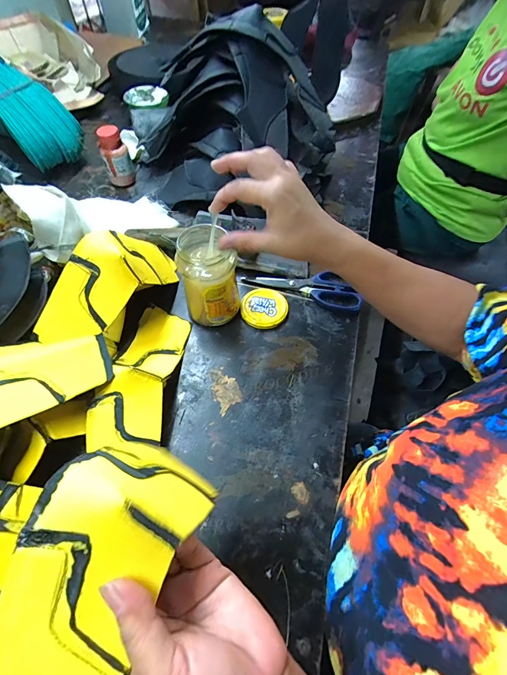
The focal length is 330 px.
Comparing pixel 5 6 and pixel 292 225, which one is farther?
pixel 5 6

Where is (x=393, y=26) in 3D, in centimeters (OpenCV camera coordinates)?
(80.9, -180.0, 190.6)

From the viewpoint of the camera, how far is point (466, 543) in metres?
0.20

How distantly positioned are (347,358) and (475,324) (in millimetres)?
164

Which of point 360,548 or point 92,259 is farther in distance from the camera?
point 92,259

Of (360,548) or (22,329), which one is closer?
(360,548)

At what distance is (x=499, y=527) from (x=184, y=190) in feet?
2.08

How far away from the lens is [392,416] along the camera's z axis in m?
0.63

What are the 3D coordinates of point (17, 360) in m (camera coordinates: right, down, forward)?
(-0.257, 0.026, 0.360)

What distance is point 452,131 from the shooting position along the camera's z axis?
710 millimetres

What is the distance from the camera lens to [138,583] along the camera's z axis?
18.4 centimetres

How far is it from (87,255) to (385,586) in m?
0.44

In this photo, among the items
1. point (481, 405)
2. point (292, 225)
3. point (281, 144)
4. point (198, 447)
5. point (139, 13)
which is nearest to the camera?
point (481, 405)

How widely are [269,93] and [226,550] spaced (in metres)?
0.66

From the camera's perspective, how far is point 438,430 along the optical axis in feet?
0.79

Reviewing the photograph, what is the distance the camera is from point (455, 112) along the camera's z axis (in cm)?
69.0

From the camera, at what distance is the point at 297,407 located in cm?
42.4

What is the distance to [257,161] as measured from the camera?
1.101ft

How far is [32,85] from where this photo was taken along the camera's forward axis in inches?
25.45

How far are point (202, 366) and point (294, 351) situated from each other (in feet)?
0.43

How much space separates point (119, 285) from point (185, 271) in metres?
0.08

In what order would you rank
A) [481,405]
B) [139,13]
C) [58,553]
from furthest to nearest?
[139,13] → [481,405] → [58,553]

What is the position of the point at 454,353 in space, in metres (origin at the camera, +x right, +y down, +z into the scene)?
(0.240, 0.019, 0.394)
